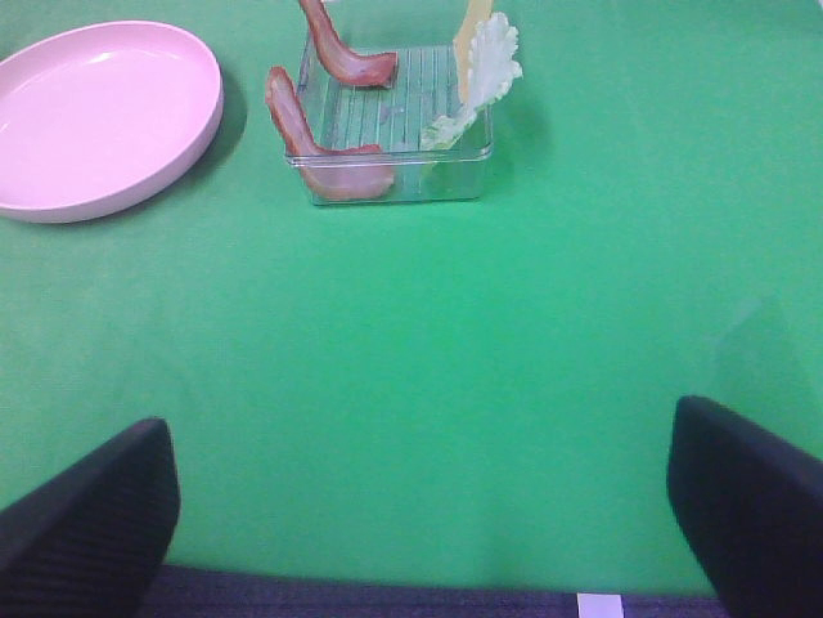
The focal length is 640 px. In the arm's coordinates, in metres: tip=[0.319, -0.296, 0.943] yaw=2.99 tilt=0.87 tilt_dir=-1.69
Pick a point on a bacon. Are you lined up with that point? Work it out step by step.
Bacon: pixel (352, 70)
Going straight down, the gripper lands at: (417, 569)
Offset right in the image ~ -0.046 m
Offset up in the image ~ 0.362 m
Image right, in the arm's axes = (cos(yaw), sin(yaw)) = (cos(2.99), sin(2.99)) = (-0.989, 0.151)
Image up, in the arm's axes = (-sin(yaw), cos(yaw)) = (-0.151, -0.989)
Move = offset right * image right + offset up * image up = -0.046 * (-0.989, 0.151) + 0.362 * (-0.151, -0.989) = (-0.009, -0.365) m
New position = tip + move = (0.319, -0.296) + (-0.009, -0.365) = (0.310, -0.661) m
Length of the move = sqrt((-0.009)**2 + (-0.365)**2) = 0.365 m
Lined up (within 0.02 m)? 0.365 >= 0.02, so no
